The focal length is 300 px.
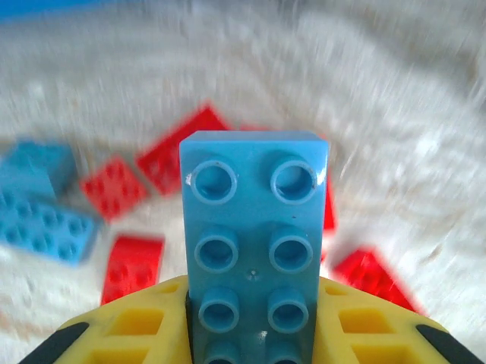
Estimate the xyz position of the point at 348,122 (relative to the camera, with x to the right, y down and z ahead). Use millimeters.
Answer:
(83, -48, 241)

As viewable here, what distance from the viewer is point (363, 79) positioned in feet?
0.811

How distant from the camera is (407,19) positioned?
260 mm

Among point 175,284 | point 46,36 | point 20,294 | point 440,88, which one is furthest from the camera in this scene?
point 440,88

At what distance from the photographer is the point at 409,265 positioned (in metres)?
0.234

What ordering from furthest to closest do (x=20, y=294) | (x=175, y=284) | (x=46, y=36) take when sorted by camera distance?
(x=46, y=36)
(x=20, y=294)
(x=175, y=284)

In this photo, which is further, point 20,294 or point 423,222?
point 423,222

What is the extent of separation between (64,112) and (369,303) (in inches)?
9.06

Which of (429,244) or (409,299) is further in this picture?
(429,244)

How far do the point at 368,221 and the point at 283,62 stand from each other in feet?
0.470

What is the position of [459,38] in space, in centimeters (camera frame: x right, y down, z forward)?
(19.0, -12.9, 26.4)

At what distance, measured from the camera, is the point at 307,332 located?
0.072 metres

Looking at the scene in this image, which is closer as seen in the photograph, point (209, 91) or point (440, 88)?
point (209, 91)

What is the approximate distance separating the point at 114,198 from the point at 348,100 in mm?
194

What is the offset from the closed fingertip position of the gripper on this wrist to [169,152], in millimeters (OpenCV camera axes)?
(-53, -55, 106)

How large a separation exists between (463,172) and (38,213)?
0.322m

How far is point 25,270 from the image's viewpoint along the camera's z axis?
0.652 ft

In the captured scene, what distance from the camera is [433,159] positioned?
247 mm

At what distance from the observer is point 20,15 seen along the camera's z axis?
195mm

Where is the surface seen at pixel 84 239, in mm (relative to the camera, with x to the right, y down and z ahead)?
(-103, 36, 188)

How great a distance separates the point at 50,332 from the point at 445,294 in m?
0.291

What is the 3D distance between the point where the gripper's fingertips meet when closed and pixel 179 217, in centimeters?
13.3

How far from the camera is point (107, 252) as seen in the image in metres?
0.207

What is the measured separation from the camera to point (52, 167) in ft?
0.593

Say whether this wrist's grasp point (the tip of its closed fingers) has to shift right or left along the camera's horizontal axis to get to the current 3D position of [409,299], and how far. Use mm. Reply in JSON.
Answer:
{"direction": "right", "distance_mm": 114}

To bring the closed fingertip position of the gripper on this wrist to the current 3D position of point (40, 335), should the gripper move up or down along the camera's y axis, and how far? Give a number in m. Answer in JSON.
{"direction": "down", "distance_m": 0.067}

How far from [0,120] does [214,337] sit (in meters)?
0.228
